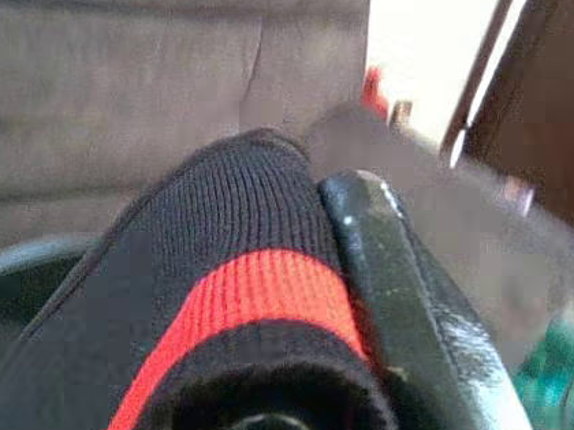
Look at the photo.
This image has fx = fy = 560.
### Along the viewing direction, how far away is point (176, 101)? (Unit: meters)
0.950 meters

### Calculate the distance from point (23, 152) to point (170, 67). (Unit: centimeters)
28.0 centimeters

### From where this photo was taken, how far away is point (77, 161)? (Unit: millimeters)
879 millimeters

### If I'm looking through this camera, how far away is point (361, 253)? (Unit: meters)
0.068 meters

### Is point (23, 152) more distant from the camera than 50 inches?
no

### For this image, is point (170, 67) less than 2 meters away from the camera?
yes

